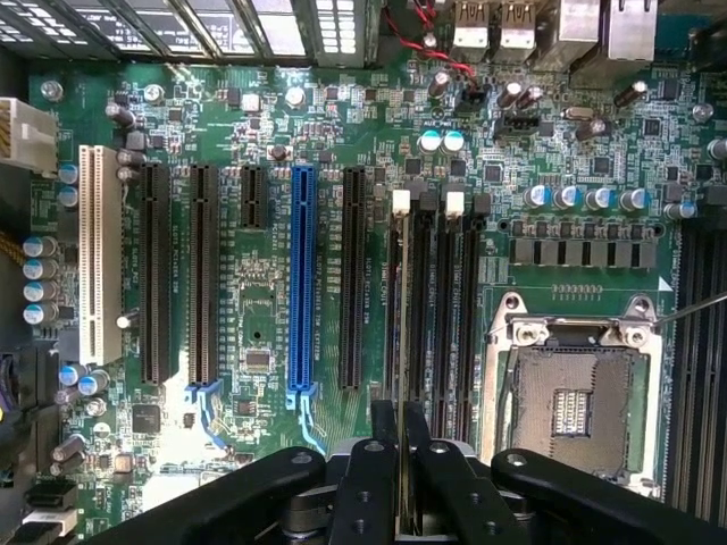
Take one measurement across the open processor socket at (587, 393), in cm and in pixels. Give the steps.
Real span ≈ 7.7 cm
Opposite edges: (483, 391), (659, 396)
Apparent span = sqrt((659 - 483)^2 + (396 - 391)^2) = 176 px
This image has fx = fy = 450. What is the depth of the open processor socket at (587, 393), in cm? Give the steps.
Depth = focal length * real span / apparent span = 450 * 7.7 / 176 = 19.7 cm
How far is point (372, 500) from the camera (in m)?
0.084
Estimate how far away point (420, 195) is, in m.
0.171
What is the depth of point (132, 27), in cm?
15.7
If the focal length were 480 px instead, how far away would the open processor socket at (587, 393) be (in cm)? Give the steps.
Depth = focal length * real span / apparent span = 480 * 7.7 / 176 = 21.0 cm
